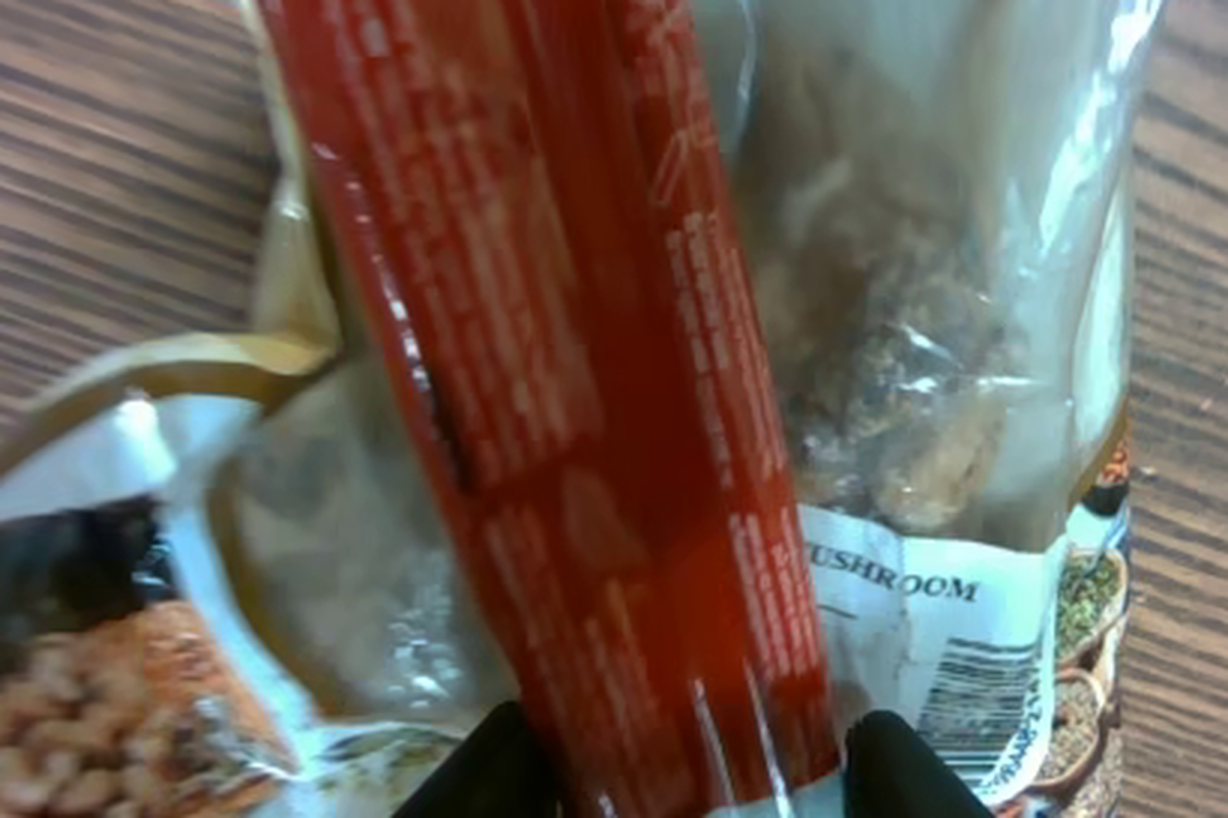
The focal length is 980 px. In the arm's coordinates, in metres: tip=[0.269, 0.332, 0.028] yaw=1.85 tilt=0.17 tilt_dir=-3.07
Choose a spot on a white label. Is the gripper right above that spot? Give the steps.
White label: pixel (935, 603)
Spot straight below the gripper: (708, 757)
Error right in the image: about 0.022 m
Error up in the image: about 0.015 m
Image right, in the arm's axes = (cos(yaw), sin(yaw)) = (cos(1.85), sin(1.85)) = (-0.276, 0.961)
Image up, in the arm's axes = (-sin(yaw), cos(yaw)) = (-0.961, -0.276)
Move = error right * image right + error up * image up = 0.022 * (-0.276, 0.961) + 0.015 * (-0.961, -0.276) = (-0.020, 0.017) m
Target = tip + move = (0.269, 0.332) + (-0.020, 0.017) = (0.249, 0.349) m
Length of the move = sqrt((-0.020)^2 + 0.017^2) = 0.026 m
Lined up (within 0.02 m)? 0.026 >= 0.02, so no
